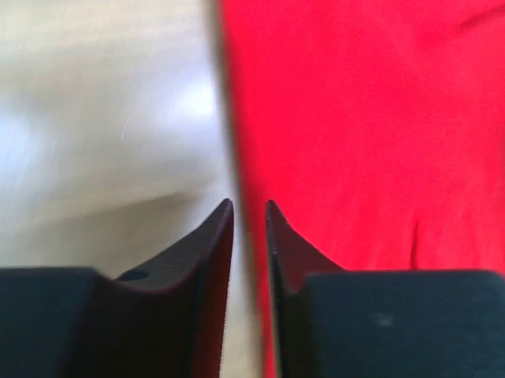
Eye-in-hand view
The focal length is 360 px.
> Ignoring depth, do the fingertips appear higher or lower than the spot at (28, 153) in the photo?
Lower.
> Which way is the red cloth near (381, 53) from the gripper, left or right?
Right.
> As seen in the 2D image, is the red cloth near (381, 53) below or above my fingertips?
Above.
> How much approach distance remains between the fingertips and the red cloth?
9.7 cm.
